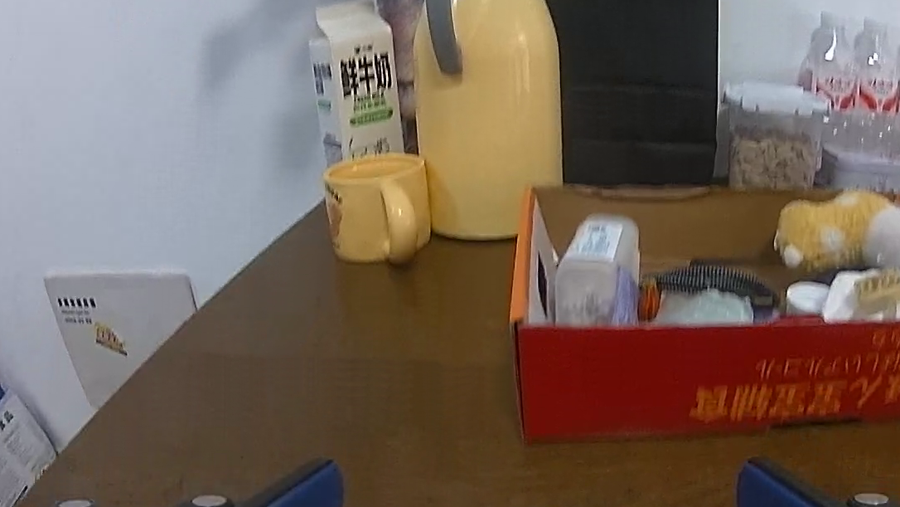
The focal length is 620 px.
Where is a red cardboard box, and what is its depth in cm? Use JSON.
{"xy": [639, 379], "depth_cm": 29.3}
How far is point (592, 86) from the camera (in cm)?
64.0
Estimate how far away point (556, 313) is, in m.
0.38
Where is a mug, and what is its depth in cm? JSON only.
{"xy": [377, 199], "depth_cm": 50.5}
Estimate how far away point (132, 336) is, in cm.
99.2
